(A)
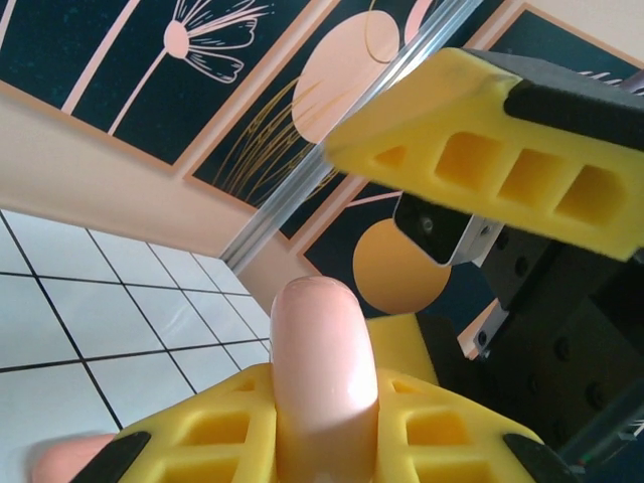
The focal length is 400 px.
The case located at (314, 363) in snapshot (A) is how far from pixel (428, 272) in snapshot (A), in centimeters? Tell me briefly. 66.6 centimeters
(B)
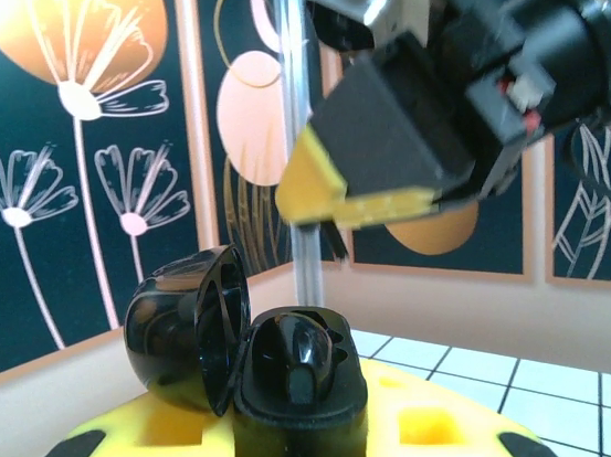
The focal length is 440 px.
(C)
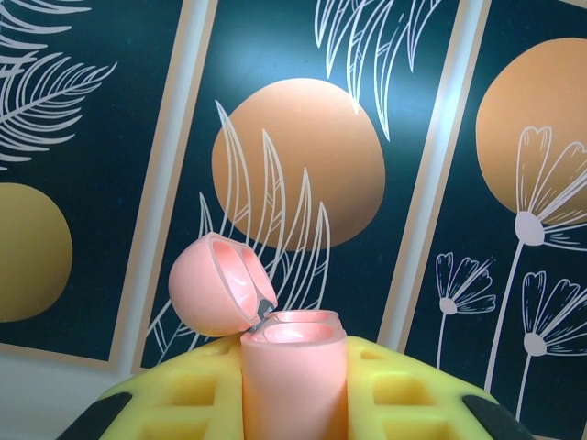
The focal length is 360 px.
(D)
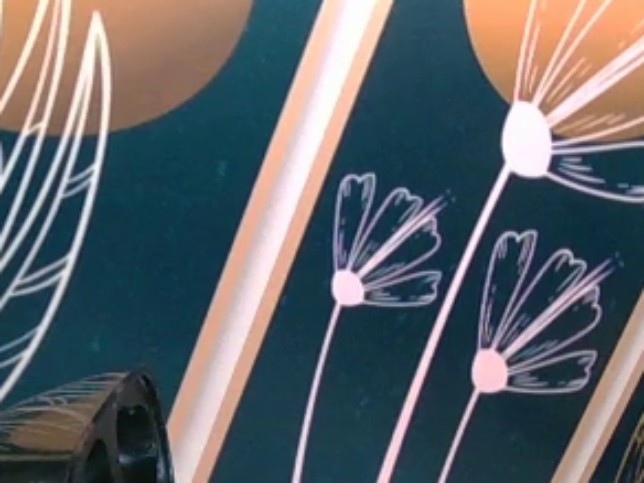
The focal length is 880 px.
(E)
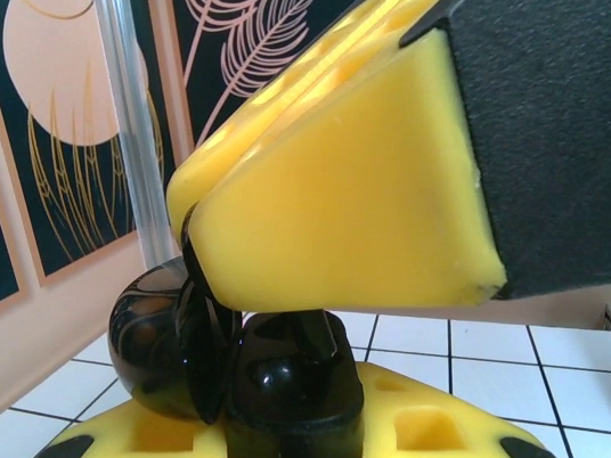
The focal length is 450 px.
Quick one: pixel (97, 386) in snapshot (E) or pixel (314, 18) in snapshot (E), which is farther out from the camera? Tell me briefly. Looks like pixel (314, 18) in snapshot (E).
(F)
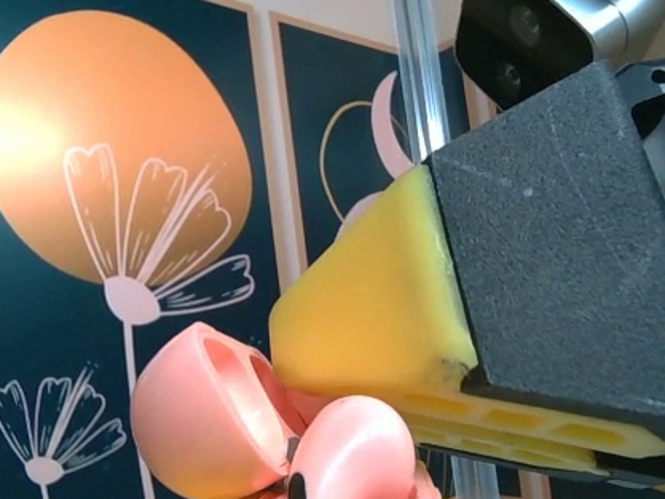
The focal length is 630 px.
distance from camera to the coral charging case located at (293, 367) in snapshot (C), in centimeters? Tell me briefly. Somewhere near 6.3 centimeters.
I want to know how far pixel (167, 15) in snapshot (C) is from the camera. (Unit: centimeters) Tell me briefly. It's 45.1 centimeters away.
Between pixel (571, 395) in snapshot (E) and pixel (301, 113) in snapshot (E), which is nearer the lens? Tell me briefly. I'd say pixel (301, 113) in snapshot (E).
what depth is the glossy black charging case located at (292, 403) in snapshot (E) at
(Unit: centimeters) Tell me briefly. Roughly 6.2 centimeters.
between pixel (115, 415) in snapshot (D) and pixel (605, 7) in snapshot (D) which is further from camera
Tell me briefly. That would be pixel (605, 7) in snapshot (D).
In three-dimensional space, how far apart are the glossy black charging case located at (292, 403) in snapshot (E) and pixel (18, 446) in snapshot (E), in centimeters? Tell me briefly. Somewhere around 54.4 centimeters.
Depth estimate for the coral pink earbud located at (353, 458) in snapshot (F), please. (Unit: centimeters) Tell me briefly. 7.0 centimeters or so.
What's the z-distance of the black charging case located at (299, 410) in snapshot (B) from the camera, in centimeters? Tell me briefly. 6.1 centimeters from the camera.
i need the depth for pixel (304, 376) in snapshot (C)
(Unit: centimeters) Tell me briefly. 6.3 centimeters from the camera.
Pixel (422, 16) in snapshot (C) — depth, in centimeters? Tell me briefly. That's 47.9 centimeters.
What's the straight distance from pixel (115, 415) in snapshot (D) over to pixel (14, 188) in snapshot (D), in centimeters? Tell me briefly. Straight line: 41.2 centimeters.
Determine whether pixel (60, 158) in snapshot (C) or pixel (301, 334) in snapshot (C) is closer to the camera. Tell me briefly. Pixel (301, 334) in snapshot (C) is closer to the camera.
